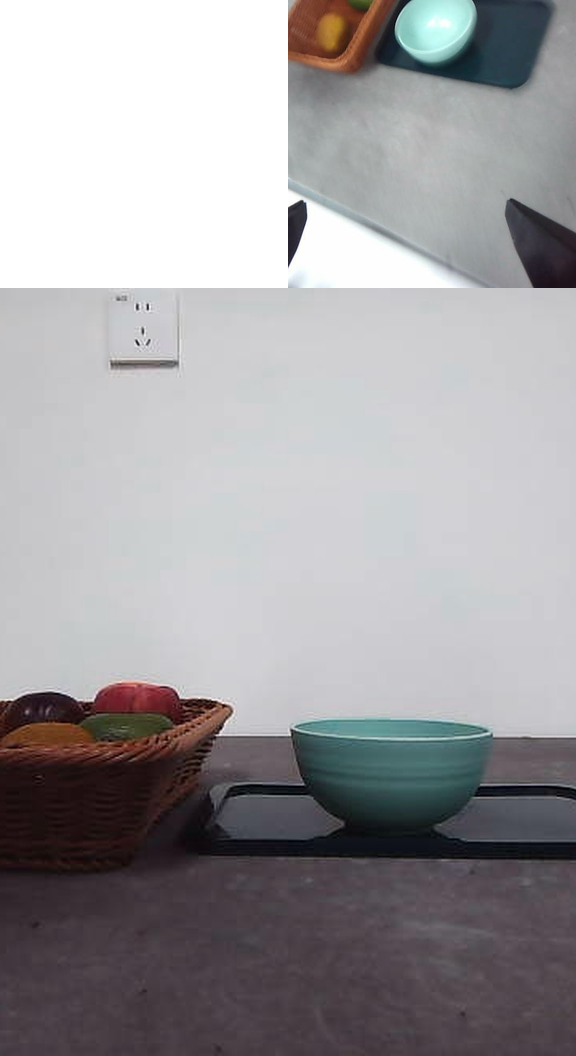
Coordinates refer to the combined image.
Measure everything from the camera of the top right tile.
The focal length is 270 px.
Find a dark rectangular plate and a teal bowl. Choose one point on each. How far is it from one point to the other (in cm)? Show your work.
Dark rectangular plate: pixel (509, 48), depth ~ 41.4 cm
Teal bowl: pixel (435, 27), depth ~ 46.1 cm
Gap across the image ~ 12.0 cm
Depth gap = 46.1 - 41.4 = 4.7 cm
Distance = sqrt(gap across the image**2 + depth gap**2) = sqrt(12.0**2 + 4.7**2) = 12.9 cm
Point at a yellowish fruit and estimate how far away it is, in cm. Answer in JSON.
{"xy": [330, 31], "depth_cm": 47.5}
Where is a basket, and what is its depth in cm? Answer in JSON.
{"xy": [300, 36], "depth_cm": 54.5}
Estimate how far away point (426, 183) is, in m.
0.386
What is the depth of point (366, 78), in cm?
49.1
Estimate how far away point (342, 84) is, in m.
0.505
